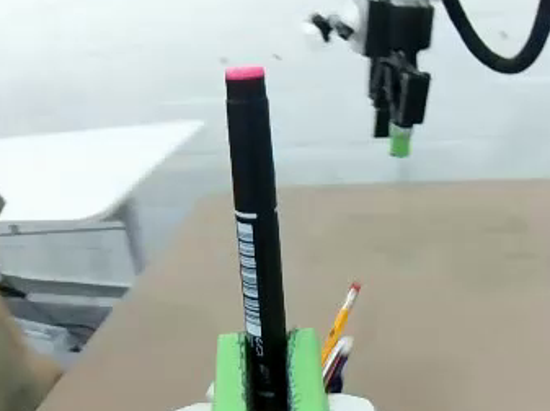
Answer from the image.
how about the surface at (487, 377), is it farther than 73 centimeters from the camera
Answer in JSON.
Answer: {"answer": false}
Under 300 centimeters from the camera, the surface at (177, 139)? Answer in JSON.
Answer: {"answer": true}
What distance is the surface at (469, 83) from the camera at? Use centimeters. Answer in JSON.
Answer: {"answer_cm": 161.2}
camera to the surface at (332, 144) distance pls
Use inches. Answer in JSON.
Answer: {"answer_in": 69.8}
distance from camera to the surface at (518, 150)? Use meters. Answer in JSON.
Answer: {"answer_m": 1.663}
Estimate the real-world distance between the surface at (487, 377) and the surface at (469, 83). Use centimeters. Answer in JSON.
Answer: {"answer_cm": 127.0}
